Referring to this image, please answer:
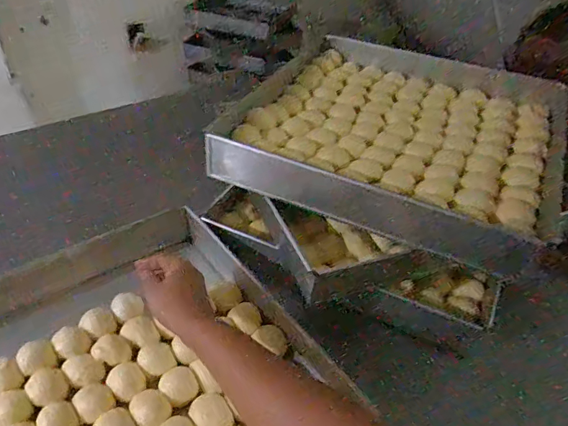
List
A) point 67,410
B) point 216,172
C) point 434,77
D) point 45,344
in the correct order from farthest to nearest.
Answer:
point 434,77
point 216,172
point 45,344
point 67,410

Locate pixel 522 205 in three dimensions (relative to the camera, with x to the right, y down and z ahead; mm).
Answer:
(290, -5, 550)

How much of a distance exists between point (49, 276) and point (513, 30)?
0.769 meters

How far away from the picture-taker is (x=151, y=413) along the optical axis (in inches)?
17.22

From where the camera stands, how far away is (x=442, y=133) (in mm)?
700

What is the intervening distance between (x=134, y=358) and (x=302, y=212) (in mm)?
275

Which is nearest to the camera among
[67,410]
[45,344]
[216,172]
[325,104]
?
[67,410]

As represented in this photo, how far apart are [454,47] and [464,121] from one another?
17.5 centimetres

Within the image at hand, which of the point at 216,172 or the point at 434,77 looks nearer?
the point at 216,172

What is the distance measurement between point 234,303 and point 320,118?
32.1cm

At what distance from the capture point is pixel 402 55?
2.857 feet

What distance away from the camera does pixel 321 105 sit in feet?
2.393

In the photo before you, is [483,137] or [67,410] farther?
[483,137]

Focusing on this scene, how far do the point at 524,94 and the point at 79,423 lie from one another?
78.6 centimetres

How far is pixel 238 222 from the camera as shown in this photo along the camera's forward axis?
687mm

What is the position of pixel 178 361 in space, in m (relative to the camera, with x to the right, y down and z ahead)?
(-0.127, 0.178, 0.492)

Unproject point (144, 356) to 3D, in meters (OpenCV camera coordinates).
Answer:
(-0.167, 0.171, 0.488)

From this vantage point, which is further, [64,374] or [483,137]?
[483,137]

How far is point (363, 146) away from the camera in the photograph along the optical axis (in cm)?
64.4

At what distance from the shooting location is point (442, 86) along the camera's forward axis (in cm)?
81.2

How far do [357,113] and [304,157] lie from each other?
15.9 centimetres

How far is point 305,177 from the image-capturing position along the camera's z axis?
0.542 meters

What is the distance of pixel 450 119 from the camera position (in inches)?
28.90
